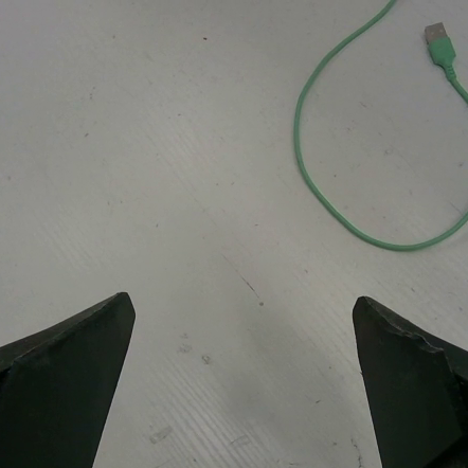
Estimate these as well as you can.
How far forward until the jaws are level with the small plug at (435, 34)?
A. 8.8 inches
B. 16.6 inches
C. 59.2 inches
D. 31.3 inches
A. 8.8 inches
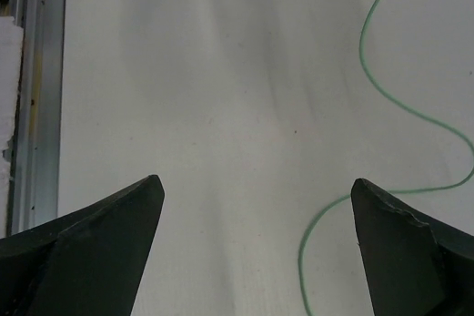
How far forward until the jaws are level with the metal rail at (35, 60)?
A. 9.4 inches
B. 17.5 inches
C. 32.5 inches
A. 9.4 inches
